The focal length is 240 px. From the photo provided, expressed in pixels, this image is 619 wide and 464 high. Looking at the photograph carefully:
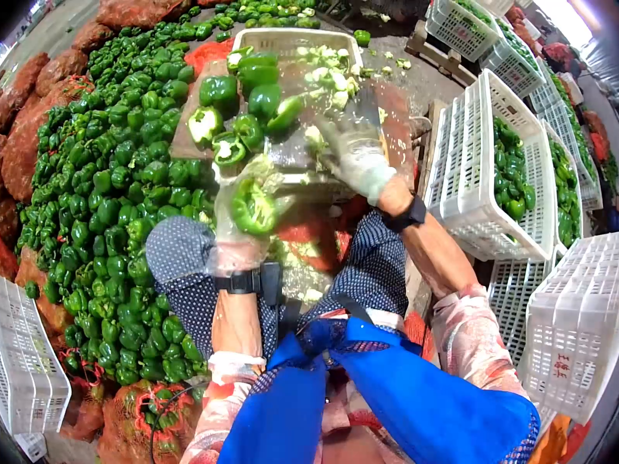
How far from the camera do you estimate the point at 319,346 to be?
1.114ft

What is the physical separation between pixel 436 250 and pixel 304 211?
42.6cm

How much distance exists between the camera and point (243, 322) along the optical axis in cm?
32.2

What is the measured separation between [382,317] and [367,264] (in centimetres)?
12.2

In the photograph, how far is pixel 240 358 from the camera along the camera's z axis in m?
0.300

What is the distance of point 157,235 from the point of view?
296 mm

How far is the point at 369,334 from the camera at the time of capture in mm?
353

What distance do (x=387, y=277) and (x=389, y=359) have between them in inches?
11.55

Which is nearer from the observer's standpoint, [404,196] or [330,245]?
[404,196]

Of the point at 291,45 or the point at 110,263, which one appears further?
the point at 291,45

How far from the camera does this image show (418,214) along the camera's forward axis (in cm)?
27.1

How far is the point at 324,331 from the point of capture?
1.178ft

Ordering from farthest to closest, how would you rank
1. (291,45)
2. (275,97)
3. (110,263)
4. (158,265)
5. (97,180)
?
1. (291,45)
2. (110,263)
3. (97,180)
4. (275,97)
5. (158,265)

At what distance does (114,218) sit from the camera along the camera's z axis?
0.541 metres

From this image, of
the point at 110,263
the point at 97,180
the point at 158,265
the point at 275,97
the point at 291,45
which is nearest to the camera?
the point at 158,265

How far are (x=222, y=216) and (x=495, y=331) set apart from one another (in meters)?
0.398

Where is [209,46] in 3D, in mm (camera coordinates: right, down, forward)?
(-392, -745, 669)

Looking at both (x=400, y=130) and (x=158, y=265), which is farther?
(x=400, y=130)

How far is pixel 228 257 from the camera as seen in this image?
33.2cm

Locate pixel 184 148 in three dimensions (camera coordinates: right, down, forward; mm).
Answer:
(-256, -175, 419)

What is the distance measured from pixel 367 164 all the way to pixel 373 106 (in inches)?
11.39

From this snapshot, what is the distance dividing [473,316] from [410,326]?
373mm

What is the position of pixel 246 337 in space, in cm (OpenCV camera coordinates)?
(-9.3, 15.5, 31.7)
